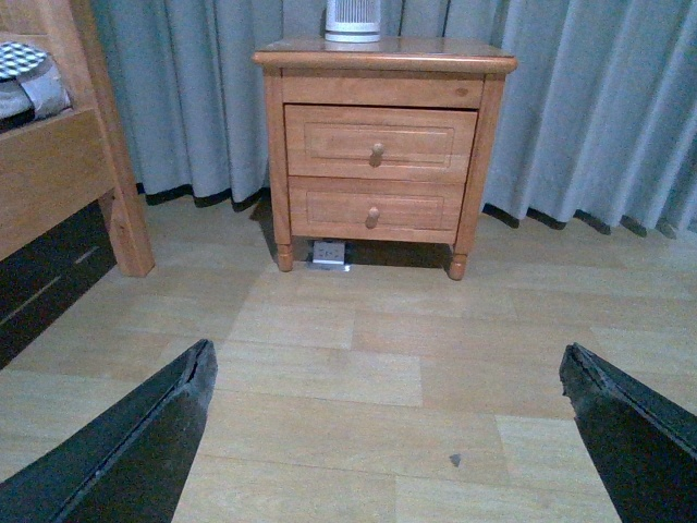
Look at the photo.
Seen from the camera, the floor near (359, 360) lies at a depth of 0.810 meters.
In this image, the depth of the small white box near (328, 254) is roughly 1.073 meters.
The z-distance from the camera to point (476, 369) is 0.794 meters.
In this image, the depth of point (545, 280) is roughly 1.047 meters.
